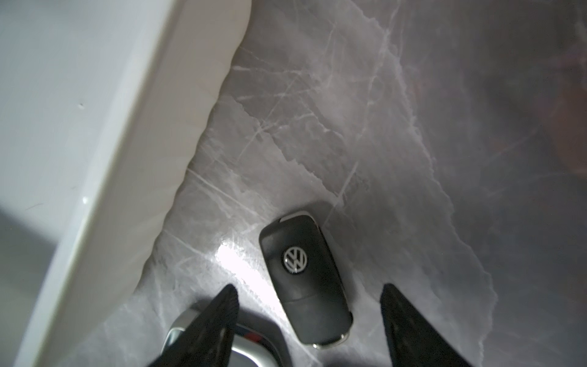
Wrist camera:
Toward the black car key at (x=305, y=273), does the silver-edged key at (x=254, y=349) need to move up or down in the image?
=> up
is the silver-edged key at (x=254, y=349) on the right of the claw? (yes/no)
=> no
